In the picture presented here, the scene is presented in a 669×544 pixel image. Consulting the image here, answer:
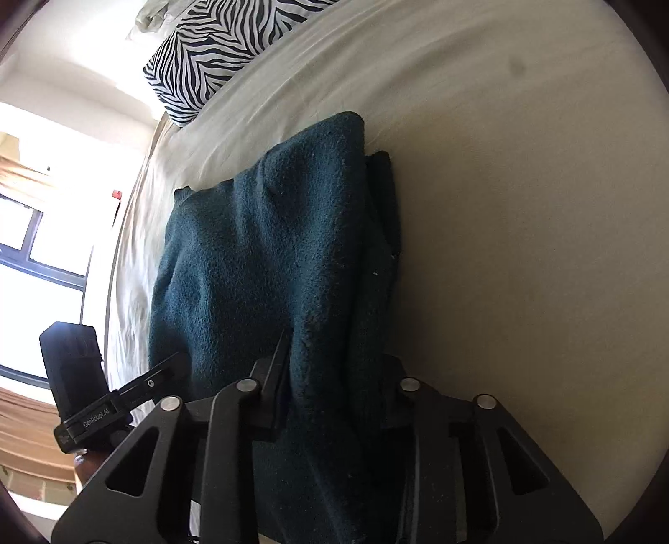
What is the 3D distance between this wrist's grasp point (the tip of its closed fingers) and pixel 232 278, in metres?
0.072

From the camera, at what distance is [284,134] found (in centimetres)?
20.8

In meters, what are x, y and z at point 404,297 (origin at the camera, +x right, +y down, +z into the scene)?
(0.035, 0.012, 0.116)

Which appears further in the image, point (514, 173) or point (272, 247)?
point (272, 247)

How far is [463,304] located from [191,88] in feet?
2.319

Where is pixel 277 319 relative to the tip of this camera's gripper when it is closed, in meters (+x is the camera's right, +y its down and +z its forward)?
(-0.029, -0.011, 0.006)

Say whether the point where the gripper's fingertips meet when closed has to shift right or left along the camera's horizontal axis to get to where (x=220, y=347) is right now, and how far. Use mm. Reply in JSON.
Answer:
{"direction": "left", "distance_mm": 67}

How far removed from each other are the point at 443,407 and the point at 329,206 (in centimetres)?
8.9

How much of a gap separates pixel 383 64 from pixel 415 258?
167 mm

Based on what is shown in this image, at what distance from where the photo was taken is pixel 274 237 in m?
0.140

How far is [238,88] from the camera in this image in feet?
1.131

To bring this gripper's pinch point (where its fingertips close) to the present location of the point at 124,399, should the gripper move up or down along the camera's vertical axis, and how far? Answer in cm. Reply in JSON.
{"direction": "down", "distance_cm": 6.0}

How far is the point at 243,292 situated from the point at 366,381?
93 millimetres

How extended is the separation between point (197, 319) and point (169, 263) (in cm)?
9.3

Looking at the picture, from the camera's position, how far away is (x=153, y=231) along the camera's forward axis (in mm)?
388

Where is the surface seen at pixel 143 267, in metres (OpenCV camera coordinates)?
(-0.339, -0.008, 0.385)

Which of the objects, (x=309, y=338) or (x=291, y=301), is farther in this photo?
(x=291, y=301)

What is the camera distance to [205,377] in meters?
0.148

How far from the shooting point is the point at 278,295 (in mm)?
136

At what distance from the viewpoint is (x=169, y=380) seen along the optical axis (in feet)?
0.544

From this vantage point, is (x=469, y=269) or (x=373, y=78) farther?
(x=373, y=78)

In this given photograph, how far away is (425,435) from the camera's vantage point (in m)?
0.054

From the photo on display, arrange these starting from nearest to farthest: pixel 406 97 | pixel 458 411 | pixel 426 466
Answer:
pixel 426 466
pixel 458 411
pixel 406 97

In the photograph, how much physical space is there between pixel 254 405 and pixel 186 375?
140 millimetres

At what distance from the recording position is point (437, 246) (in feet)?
0.366

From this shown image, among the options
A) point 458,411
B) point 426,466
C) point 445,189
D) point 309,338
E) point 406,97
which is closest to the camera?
point 426,466

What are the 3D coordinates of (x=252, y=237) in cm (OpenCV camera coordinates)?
(-4.7, -2.1, 15.2)
